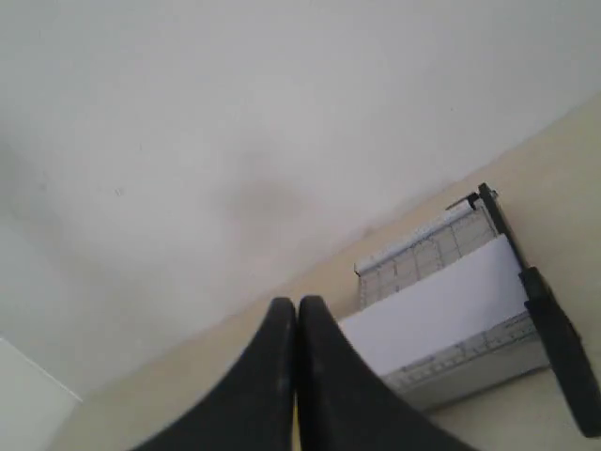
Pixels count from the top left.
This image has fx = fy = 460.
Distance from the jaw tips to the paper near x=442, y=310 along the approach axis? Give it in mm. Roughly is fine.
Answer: Approx. 276 mm
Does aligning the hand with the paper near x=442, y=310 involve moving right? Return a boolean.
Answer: True
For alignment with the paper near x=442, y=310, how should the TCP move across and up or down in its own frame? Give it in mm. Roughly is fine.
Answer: Right by 140 mm; down by 175 mm
